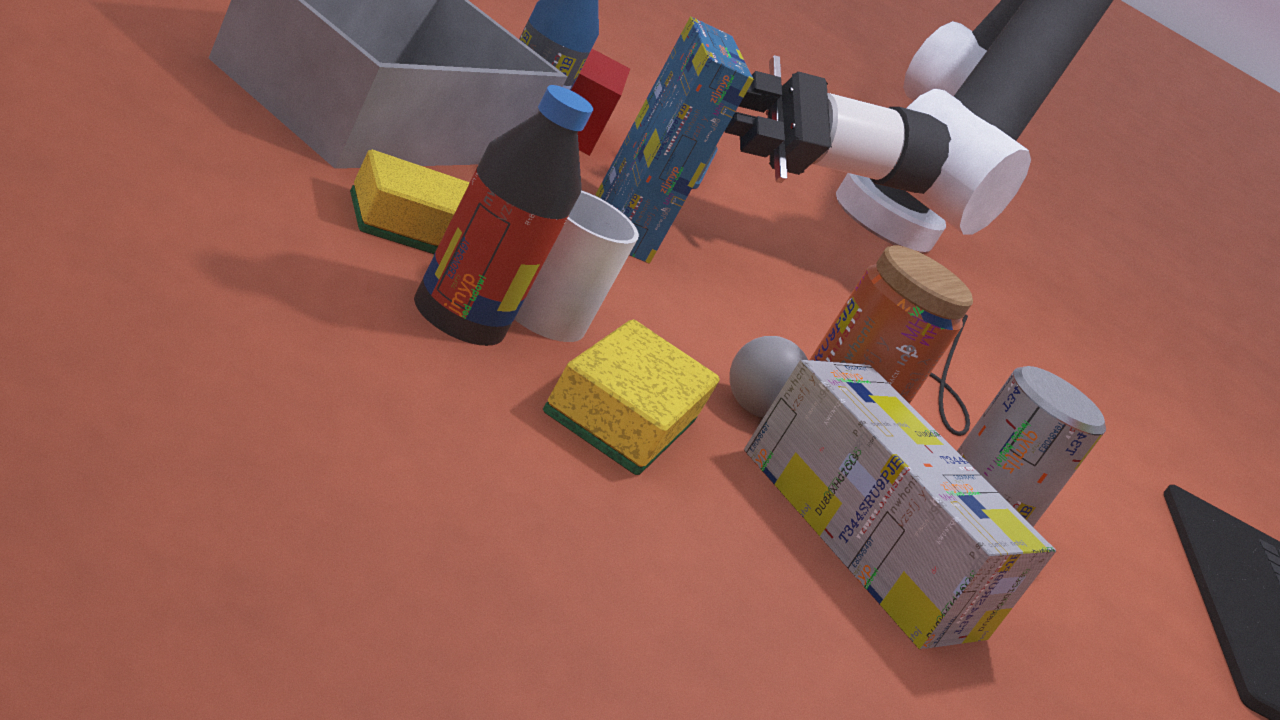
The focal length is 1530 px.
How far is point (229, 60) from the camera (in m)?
1.106
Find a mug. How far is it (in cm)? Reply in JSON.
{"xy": [578, 270], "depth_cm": 98.1}
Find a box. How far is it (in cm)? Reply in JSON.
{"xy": [897, 504], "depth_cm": 91.4}
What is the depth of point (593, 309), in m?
1.009
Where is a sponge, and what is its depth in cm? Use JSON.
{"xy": [631, 395], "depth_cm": 90.7}
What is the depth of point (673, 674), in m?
0.761
